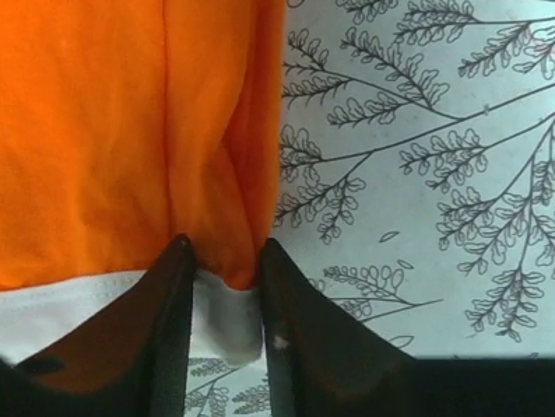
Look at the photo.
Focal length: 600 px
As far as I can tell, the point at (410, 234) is 5.8 inches from the camera.
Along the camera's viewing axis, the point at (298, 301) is 4.1 inches out.
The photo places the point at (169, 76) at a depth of 5.4 inches.
